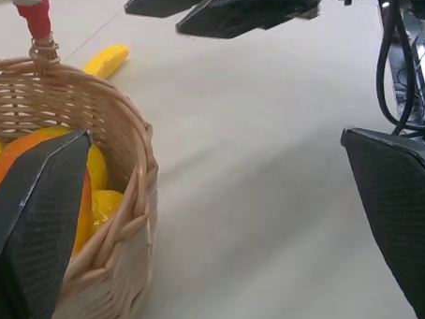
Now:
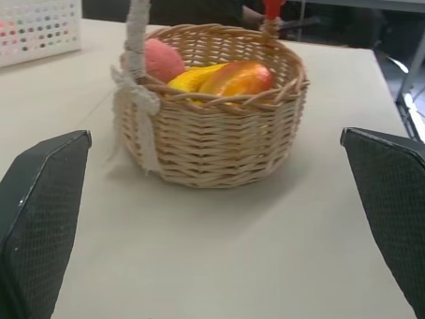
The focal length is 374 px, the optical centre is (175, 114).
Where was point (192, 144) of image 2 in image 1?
moved
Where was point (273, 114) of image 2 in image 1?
moved
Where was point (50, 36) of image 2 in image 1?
out of view
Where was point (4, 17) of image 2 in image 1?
out of view
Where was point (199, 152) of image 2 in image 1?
moved
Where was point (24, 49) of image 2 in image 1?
out of view
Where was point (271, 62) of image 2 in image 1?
moved
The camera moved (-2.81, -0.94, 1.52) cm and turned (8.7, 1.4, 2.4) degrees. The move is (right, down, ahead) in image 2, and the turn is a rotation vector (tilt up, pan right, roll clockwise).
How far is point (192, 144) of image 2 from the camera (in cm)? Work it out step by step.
Match in image 1: it moved, so can't triangulate
Depth ≈ 30.3 cm
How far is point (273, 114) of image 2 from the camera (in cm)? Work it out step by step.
Match in image 1: it moved, so can't triangulate
Depth ≈ 29.9 cm
